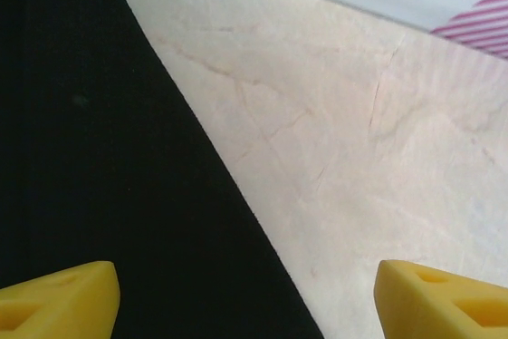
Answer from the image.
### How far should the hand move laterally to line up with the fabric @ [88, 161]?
4.5 centimetres to the left

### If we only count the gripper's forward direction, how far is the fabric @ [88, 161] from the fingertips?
2.1 centimetres

